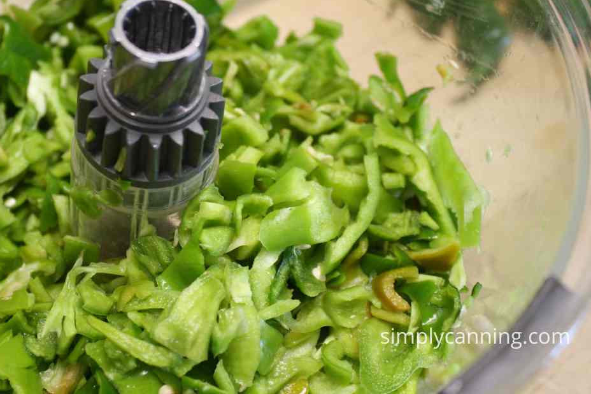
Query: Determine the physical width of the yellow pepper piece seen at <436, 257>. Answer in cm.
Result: Approximately 0.6cm
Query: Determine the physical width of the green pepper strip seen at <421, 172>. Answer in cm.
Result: Approximately 0.6cm
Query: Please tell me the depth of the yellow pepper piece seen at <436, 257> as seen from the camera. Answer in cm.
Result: Approximately 27.4cm
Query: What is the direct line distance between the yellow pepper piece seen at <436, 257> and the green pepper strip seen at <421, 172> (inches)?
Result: Approximately 0.9in
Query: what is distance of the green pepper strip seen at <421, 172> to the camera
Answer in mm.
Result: Approximately 282mm
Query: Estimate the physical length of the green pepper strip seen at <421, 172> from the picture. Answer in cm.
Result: Approximately 3.7cm
